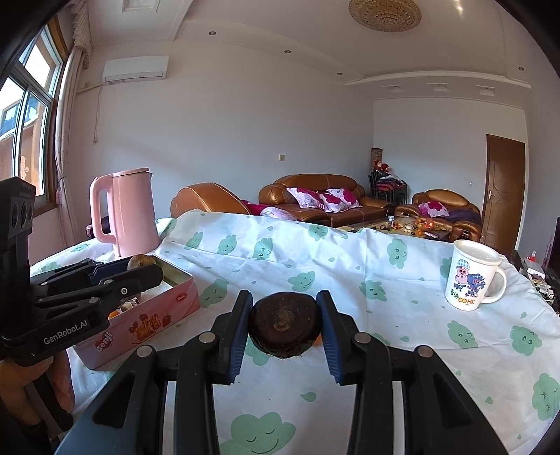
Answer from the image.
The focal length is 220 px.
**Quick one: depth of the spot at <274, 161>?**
about 294 cm

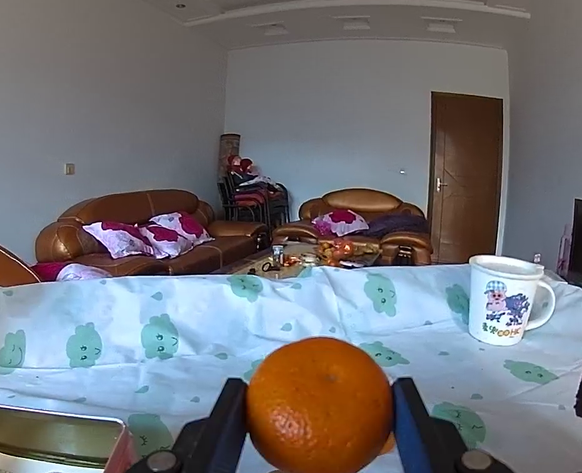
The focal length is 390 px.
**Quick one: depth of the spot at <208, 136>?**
about 458 cm

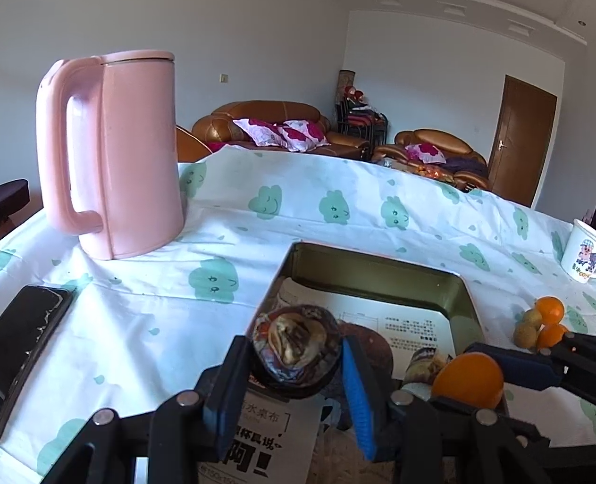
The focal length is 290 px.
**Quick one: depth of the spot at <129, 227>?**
about 26 cm

